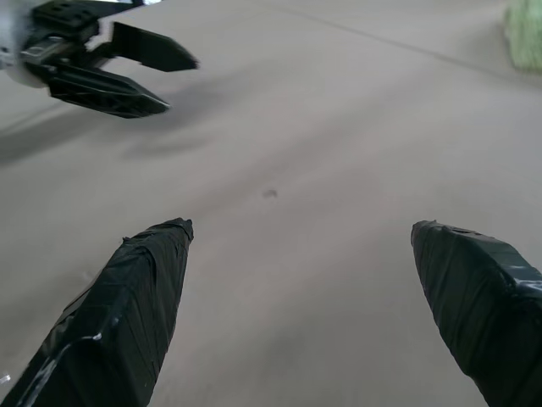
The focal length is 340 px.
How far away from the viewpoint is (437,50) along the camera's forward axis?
0.282 meters

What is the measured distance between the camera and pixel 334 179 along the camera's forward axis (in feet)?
0.625

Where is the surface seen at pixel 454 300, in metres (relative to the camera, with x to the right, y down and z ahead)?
(0.043, 0.022, 0.076)

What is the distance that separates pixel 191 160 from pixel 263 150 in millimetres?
49

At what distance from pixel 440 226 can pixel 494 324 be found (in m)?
0.029

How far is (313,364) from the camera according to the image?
0.356 ft

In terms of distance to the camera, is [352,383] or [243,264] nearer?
[352,383]

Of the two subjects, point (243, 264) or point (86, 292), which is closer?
point (86, 292)

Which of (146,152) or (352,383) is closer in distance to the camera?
(352,383)

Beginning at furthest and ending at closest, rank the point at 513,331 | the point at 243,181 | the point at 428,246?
the point at 243,181, the point at 428,246, the point at 513,331

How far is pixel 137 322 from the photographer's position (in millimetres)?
63

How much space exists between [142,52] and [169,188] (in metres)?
0.129

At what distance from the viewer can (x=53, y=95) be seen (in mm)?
219

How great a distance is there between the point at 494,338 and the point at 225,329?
0.274 ft

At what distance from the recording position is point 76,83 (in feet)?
0.680

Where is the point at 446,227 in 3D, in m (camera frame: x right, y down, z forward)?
(0.046, 0.006, 0.084)

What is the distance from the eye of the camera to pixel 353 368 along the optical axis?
0.329 feet

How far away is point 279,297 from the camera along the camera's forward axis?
0.440 ft

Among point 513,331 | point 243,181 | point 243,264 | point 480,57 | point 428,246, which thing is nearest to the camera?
point 513,331

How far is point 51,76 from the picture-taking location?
20.8 cm

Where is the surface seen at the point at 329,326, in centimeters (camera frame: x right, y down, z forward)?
(2.2, 4.4, 11.9)

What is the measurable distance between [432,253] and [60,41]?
25.2 centimetres

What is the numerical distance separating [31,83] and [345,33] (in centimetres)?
28.5
